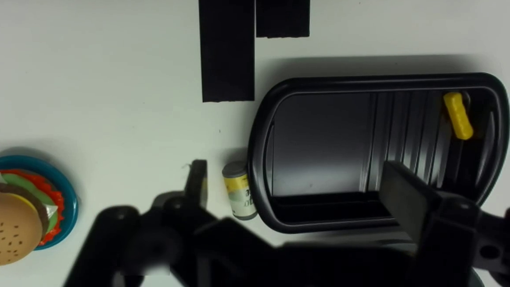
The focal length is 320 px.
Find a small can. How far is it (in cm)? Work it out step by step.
Pixel: (234, 172)
Edge pixels: (232, 162), (245, 219)
Apparent size = √((245 − 232)² + (219 − 162)²) = 58 px
True size ≈ 5.8 cm
Distance from the camera = focal length × true size / apparent size = 320 × 5.8 / 58 = 32.0 cm
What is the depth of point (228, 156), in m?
0.324
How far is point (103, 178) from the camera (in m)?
0.316
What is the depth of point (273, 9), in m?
0.292
